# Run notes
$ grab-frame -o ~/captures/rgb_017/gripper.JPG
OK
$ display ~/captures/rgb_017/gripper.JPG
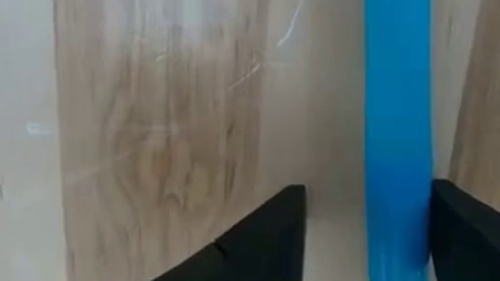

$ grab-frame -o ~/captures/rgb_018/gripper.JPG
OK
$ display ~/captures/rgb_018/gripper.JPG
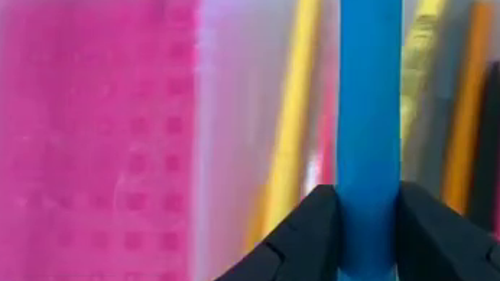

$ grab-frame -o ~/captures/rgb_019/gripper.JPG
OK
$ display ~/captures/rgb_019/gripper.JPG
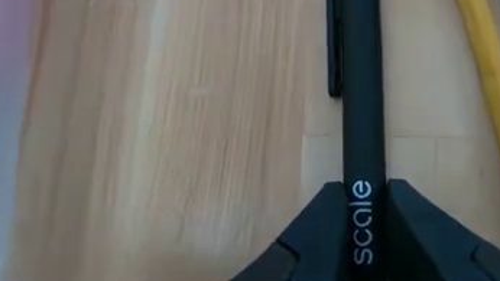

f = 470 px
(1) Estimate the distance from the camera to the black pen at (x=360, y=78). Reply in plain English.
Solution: The distance from the camera to the black pen at (x=360, y=78) is 9.9 cm.
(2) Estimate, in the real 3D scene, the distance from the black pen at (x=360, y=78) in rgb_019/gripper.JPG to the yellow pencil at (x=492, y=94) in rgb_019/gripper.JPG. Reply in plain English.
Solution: The segment joining the black pen at (x=360, y=78) in rgb_019/gripper.JPG and the yellow pencil at (x=492, y=94) in rgb_019/gripper.JPG has a length of 3.0 cm.
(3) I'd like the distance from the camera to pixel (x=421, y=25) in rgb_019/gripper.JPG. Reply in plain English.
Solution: From the lens, pixel (x=421, y=25) in rgb_019/gripper.JPG is about 10.6 cm away.
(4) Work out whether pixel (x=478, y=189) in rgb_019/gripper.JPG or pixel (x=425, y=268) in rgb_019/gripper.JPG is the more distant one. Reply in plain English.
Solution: Between pixel (x=478, y=189) in rgb_019/gripper.JPG and pixel (x=425, y=268) in rgb_019/gripper.JPG, the one lying at greater depth is pixel (x=478, y=189) in rgb_019/gripper.JPG.
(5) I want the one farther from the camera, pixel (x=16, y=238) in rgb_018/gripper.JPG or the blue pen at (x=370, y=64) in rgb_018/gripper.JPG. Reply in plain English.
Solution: Depth comparison of pixel (x=16, y=238) in rgb_018/gripper.JPG and the blue pen at (x=370, y=64) in rgb_018/gripper.JPG: the farther is pixel (x=16, y=238) in rgb_018/gripper.JPG.
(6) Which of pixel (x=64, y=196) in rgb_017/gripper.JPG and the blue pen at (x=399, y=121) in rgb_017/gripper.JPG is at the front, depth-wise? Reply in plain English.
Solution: Of pixel (x=64, y=196) in rgb_017/gripper.JPG and the blue pen at (x=399, y=121) in rgb_017/gripper.JPG, the camera is closer to the blue pen at (x=399, y=121) in rgb_017/gripper.JPG.
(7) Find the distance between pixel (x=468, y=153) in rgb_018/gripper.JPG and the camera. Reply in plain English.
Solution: The distance from the camera to pixel (x=468, y=153) in rgb_018/gripper.JPG comes out to 15.9 cm.
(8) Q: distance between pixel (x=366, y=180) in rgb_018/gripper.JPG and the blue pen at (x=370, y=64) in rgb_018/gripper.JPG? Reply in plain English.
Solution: The Euclidean distance from pixel (x=366, y=180) in rgb_018/gripper.JPG to the blue pen at (x=370, y=64) in rgb_018/gripper.JPG measures 2.3 cm.
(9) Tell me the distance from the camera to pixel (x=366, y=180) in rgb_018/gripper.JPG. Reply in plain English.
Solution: The z-distance from the camera to pixel (x=366, y=180) in rgb_018/gripper.JPG is 9.1 cm.
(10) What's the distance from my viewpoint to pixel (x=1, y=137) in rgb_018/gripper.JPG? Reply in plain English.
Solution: From where the picture was taken, pixel (x=1, y=137) in rgb_018/gripper.JPG is about 23.8 cm away.
